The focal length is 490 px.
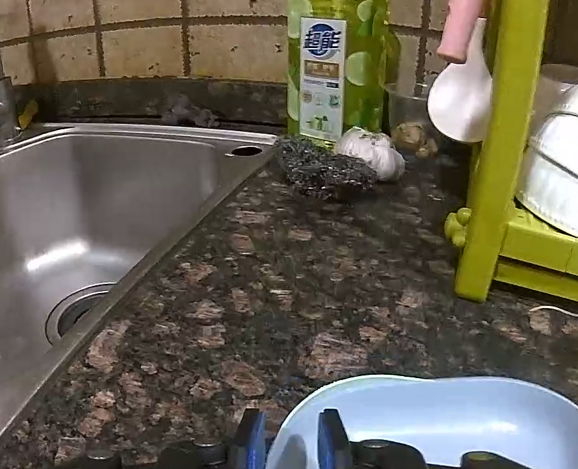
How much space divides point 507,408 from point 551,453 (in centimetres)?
2.8

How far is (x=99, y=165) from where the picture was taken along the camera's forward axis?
0.640 m

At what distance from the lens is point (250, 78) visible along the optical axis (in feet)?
1.997

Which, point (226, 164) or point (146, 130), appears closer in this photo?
point (226, 164)

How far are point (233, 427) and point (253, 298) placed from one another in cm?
10.2

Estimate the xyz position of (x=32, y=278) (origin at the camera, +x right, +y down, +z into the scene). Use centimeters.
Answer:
(-38.2, 5.4, 65.2)

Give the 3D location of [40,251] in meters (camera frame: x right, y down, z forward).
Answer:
(-0.378, 0.016, 0.672)

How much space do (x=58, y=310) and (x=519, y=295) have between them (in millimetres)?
574

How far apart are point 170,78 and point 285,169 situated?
291 mm

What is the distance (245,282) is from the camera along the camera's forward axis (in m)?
0.319

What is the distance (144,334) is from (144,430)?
7.2cm

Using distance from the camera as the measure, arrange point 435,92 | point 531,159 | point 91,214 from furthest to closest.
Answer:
1. point 91,214
2. point 435,92
3. point 531,159

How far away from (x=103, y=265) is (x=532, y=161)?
1.939ft

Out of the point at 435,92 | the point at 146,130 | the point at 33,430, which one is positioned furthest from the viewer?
the point at 146,130

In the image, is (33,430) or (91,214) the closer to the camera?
(33,430)

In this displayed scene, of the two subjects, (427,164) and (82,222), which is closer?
(427,164)

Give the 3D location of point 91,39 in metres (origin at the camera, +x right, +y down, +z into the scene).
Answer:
(-0.295, -0.306, 0.656)

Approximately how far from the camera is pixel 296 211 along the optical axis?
15.99 inches

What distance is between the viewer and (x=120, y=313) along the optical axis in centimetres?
29.1

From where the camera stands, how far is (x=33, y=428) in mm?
209

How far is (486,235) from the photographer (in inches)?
10.79

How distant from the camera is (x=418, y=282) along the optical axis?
1.053 feet

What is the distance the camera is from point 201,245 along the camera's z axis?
1.184ft
